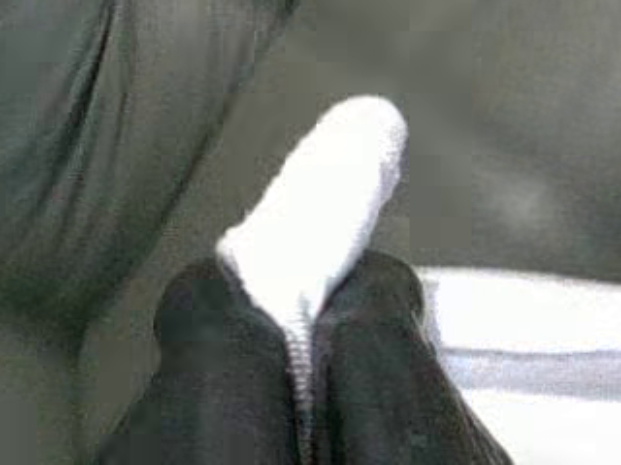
[request] Find the depth of pixel (581,144). (in cm) Roughly is fine.
[reply] 52 centimetres, roughly.
[request] Ranking pixel (243,61) and pixel (229,407) by distance from the camera, which comes out farther?
[reply] Pixel (243,61), I'd say.
[request] Give the depth of pixel (577,99) relative to the camera. (in cm) Roughly is fine.
[reply] Maybe 52 centimetres.
[request] In terms of depth, which comes first from the camera: pixel (226,78) or pixel (229,438)?
[reply] Pixel (229,438) is nearer the lens.
[request] Please report the distance between the lens and pixel (134,148). (in cm) Roughly is fine.
[reply] Estimated at 91 centimetres.
[request] How long would a straight line from pixel (229,438) to pixel (134,148) be? (in cm) Roughly is fine.
[reply] Looks like 88 centimetres.
[request] How far is pixel (226,78) located from pixel (581,144)? (in cm) Roughly is fine.
[reply] It's about 50 centimetres.
